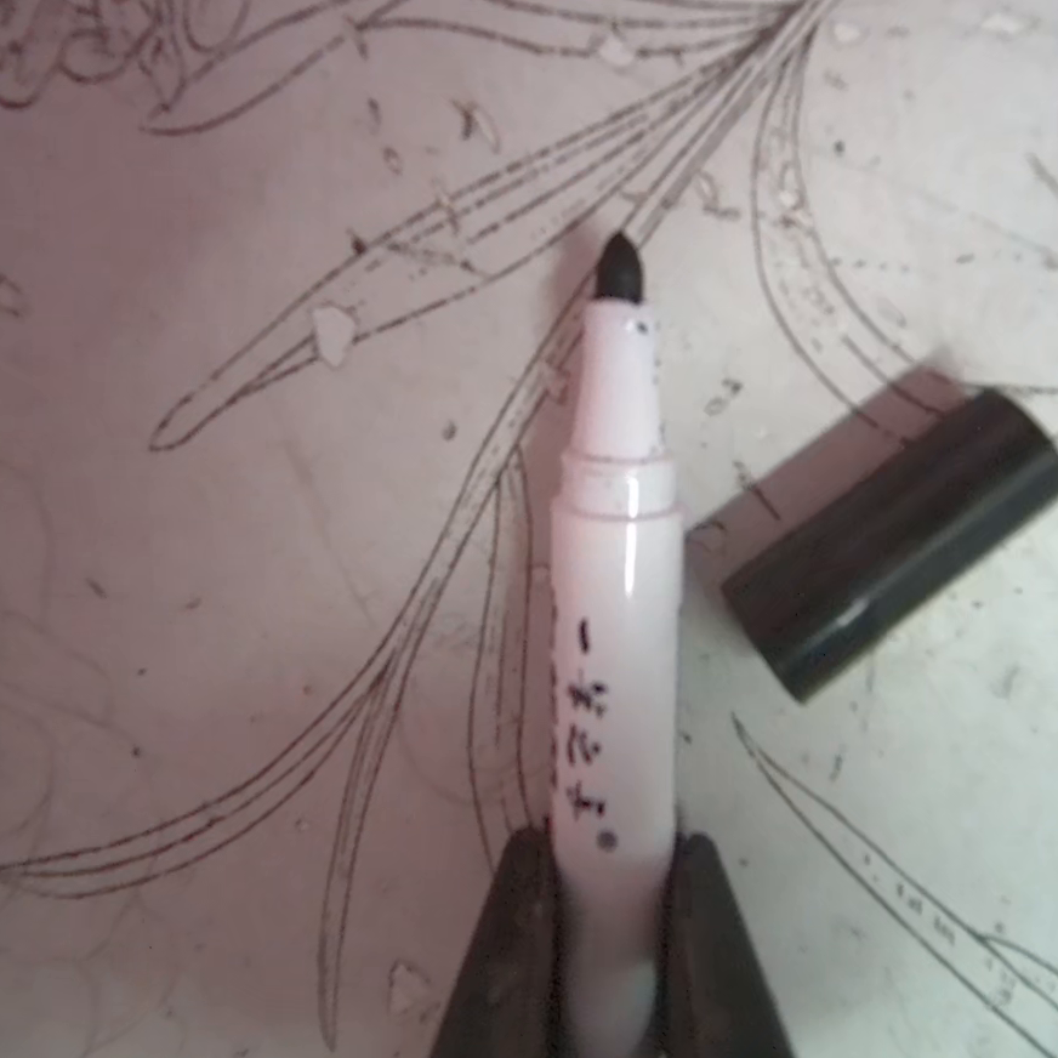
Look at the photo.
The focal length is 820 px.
Which border of the image, left or right, is farther from the glossy black cylindrical cap seen at 892,541? Answer: left
Compared with panning left, does panning the camera right carry more or less chance of the glossy black cylindrical cap seen at 892,541 blocking the middle of the view? Answer: more
